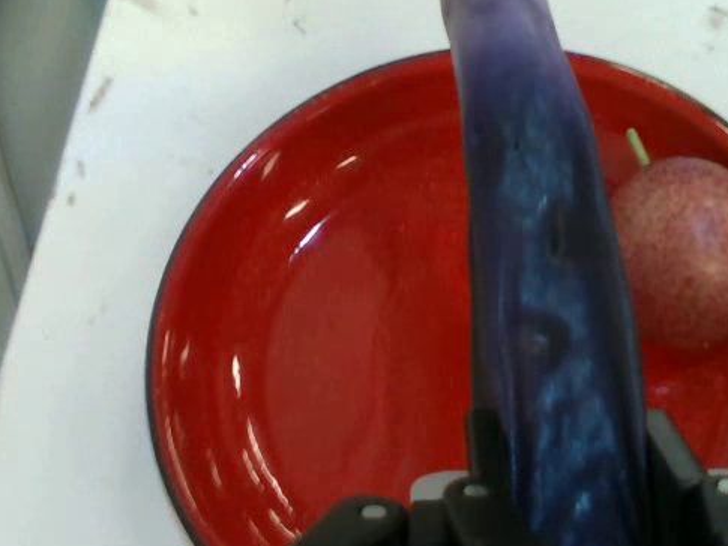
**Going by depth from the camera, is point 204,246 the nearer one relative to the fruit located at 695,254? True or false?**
false

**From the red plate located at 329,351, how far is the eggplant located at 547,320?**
19.5cm

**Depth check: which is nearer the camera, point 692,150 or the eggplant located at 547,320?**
the eggplant located at 547,320

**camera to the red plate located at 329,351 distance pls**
36.0cm

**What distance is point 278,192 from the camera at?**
37.3cm

